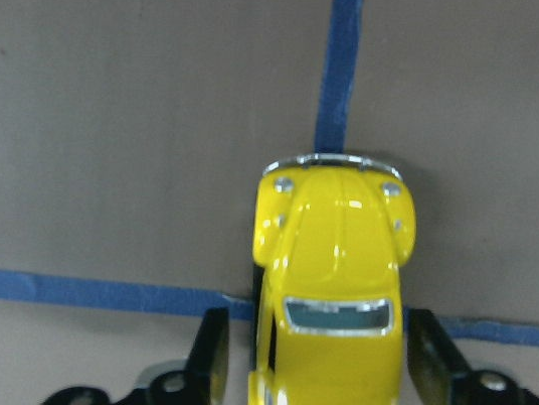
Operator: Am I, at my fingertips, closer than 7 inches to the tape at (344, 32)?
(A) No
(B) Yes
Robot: (B) Yes
